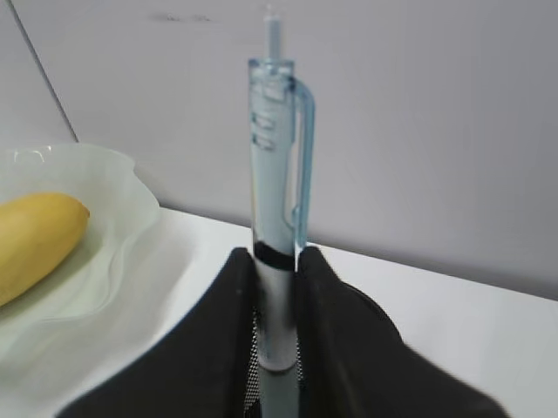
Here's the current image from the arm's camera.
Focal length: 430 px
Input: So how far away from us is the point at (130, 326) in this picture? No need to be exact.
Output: around 11 in
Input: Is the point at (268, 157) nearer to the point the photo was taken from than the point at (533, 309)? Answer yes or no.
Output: yes
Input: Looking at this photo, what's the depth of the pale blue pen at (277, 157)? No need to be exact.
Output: around 4 in
